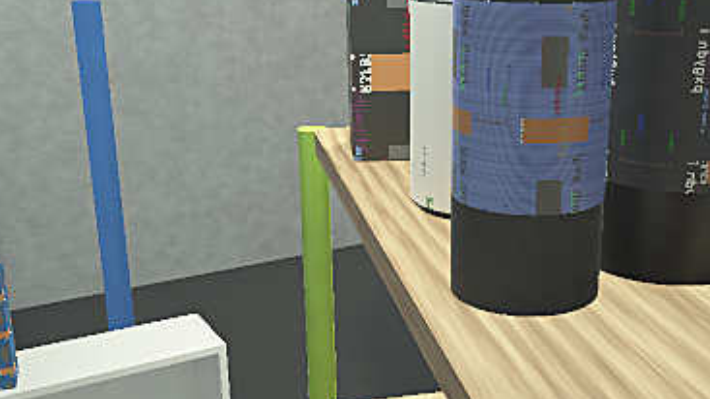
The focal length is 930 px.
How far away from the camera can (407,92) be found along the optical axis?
1.858ft

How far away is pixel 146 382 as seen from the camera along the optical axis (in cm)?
185.2

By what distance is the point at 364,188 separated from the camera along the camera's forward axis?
0.52 metres

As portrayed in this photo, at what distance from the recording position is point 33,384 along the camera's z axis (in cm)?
160.3

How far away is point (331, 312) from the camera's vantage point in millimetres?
707

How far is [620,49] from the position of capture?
14.10 inches

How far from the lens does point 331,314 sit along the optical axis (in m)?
0.71
